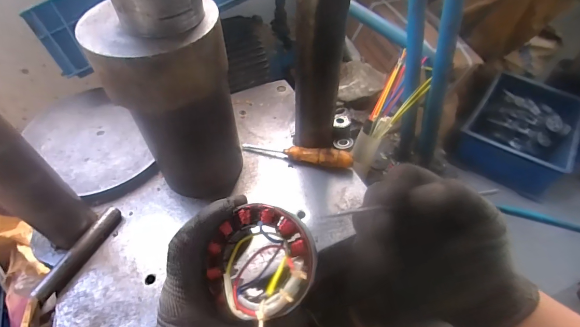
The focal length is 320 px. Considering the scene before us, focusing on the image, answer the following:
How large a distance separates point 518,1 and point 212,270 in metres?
1.001

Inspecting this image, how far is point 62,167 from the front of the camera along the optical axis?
1.676 feet

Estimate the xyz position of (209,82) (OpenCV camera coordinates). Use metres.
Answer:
(-0.093, -0.092, 0.374)

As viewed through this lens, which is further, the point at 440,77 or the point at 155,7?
the point at 440,77

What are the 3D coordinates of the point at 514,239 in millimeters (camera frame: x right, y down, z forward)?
(713, 243, 1025)

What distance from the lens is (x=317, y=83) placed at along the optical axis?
1.520 ft

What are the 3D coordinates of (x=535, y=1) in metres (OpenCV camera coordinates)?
(0.615, -0.405, 0.833)

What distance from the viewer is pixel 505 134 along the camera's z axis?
107.6 cm

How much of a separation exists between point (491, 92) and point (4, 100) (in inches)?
56.07

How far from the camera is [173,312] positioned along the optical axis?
0.747 feet

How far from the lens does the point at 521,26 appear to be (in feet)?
3.025

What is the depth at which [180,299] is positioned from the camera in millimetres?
229

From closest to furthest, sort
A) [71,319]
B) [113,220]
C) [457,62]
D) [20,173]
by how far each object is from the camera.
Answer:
1. [20,173]
2. [71,319]
3. [113,220]
4. [457,62]

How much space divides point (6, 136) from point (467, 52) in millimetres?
1020

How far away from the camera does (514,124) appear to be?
1.064 m

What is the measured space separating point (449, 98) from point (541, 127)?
0.325 metres

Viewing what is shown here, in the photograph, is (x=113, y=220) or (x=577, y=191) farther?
(x=577, y=191)

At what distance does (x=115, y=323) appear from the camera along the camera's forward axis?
1.298ft

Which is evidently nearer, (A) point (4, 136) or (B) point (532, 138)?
(A) point (4, 136)

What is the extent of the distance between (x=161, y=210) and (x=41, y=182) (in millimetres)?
157

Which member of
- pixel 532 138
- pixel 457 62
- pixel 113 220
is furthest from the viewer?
pixel 532 138

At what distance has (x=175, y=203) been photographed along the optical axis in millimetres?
501

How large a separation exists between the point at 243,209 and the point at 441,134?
3.188ft
